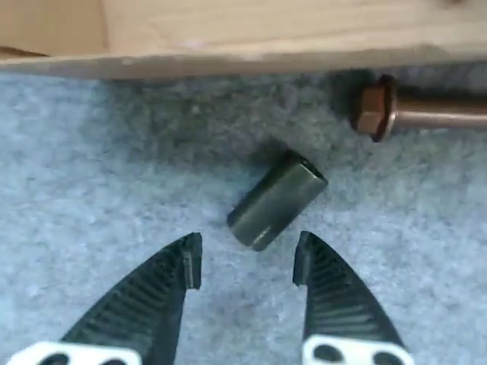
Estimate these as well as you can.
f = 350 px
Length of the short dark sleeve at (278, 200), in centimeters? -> 4.6 cm
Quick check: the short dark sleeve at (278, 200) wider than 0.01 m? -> yes
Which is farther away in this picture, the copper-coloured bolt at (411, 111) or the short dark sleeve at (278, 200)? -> the short dark sleeve
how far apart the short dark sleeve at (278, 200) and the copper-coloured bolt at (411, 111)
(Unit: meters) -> 0.059 m
